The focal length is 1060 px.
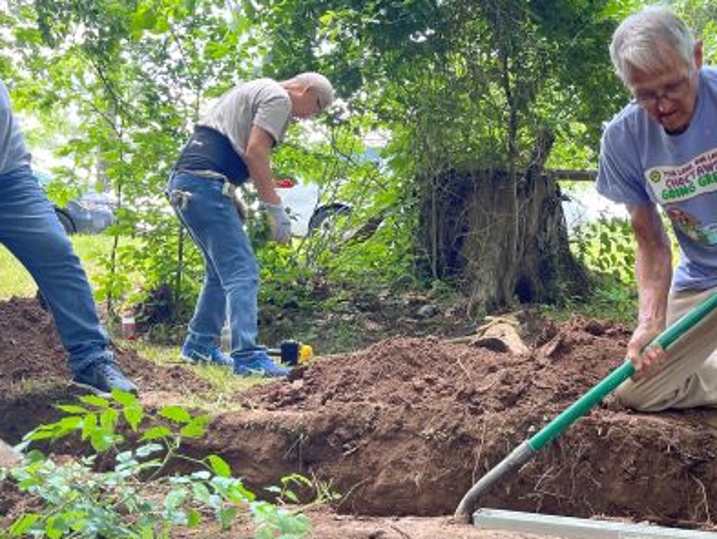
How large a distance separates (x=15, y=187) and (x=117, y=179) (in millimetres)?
2554

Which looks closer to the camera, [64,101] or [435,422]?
[435,422]

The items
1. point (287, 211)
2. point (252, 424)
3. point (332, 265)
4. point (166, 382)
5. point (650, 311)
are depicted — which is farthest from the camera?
point (332, 265)

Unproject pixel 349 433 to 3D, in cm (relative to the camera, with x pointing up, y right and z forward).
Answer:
(-62, -3, 403)

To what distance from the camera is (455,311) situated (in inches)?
291

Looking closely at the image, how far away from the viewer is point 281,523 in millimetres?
2478

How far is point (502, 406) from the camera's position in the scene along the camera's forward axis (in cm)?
401

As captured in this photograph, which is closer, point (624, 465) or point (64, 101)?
point (624, 465)

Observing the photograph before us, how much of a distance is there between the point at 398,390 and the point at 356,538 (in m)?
1.49

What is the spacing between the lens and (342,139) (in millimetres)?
7611

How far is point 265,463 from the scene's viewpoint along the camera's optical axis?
4.07m

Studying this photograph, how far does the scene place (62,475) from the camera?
2.77m

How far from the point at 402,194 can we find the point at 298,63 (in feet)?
4.36

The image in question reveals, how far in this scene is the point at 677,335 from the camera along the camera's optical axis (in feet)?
10.7

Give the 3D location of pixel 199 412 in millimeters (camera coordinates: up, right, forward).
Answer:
(-568, -628, 4301)

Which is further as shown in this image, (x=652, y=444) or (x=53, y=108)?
(x=53, y=108)

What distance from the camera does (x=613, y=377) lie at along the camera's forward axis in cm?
324

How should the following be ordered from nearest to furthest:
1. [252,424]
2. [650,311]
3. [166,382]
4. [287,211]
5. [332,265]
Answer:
[650,311] → [252,424] → [166,382] → [287,211] → [332,265]

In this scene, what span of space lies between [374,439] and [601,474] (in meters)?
0.85

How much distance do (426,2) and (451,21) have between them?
39 centimetres

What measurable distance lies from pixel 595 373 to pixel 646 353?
3.16ft

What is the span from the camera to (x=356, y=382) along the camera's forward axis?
4663 millimetres

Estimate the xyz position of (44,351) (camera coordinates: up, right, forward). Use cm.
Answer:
(-42, -159, 559)
